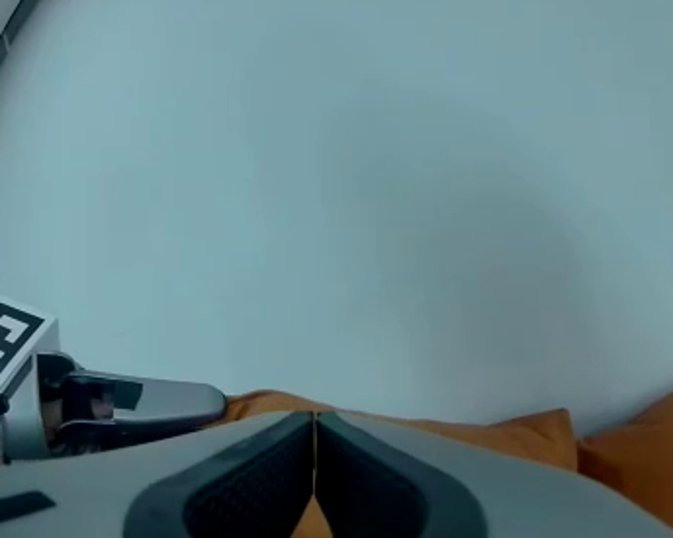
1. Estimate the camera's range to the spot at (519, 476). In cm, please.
5.8
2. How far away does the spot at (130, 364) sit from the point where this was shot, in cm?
56.6
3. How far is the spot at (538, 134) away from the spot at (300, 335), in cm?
42.5
